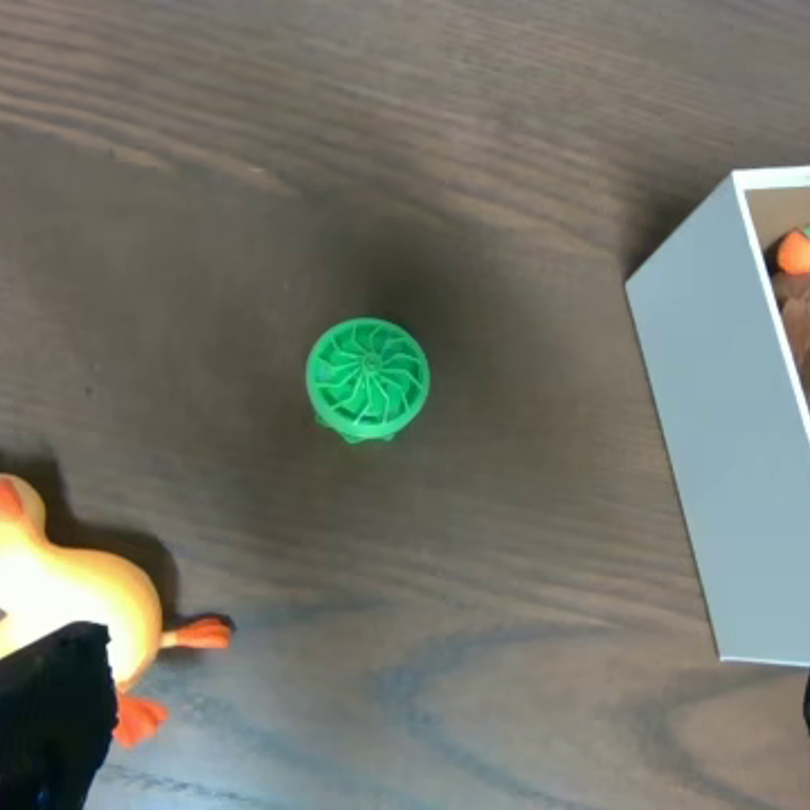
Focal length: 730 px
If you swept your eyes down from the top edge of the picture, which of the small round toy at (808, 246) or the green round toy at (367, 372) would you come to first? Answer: The small round toy
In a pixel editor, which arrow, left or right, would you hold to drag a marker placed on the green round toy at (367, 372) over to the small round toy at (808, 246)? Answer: Right
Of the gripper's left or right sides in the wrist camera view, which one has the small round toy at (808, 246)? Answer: Right
